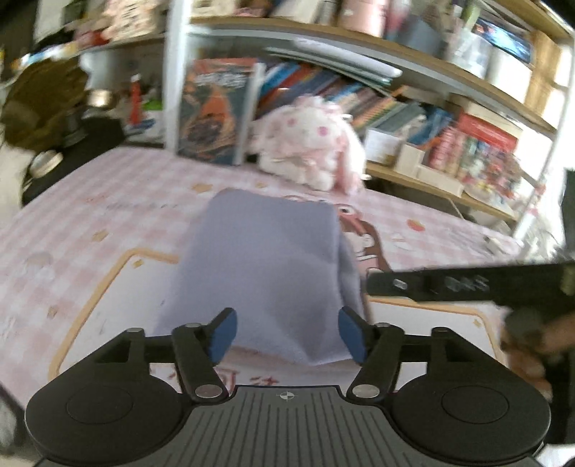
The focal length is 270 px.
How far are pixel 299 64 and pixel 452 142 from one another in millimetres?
409

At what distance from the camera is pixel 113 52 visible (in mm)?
589

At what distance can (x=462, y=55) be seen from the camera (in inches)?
13.33

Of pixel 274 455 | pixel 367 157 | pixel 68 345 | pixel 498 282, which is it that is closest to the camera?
pixel 274 455

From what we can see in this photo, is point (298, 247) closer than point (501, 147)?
Yes

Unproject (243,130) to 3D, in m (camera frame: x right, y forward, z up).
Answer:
(-0.091, 0.498, 0.236)

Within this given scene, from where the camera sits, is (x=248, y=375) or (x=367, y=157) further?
(x=367, y=157)

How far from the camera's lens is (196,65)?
46.5 cm

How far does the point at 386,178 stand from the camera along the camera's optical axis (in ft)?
1.842

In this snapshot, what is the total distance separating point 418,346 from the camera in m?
0.080

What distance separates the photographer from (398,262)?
0.375 metres

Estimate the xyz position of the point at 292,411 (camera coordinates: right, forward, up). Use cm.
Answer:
(0.1, 5.3, -3.7)

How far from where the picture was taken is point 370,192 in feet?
1.798

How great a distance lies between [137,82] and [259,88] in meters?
0.332

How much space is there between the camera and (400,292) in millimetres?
153

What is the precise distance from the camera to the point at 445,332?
0.084 meters

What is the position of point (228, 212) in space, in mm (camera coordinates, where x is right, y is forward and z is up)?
(-71, 309, 41)

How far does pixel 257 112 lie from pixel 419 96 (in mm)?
403

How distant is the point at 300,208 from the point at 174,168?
0.329 metres

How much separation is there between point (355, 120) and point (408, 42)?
0.753 feet

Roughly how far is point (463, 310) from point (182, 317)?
1.159ft

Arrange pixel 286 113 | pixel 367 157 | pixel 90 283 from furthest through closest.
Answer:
1. pixel 367 157
2. pixel 286 113
3. pixel 90 283

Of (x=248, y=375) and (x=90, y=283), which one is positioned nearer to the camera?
(x=248, y=375)
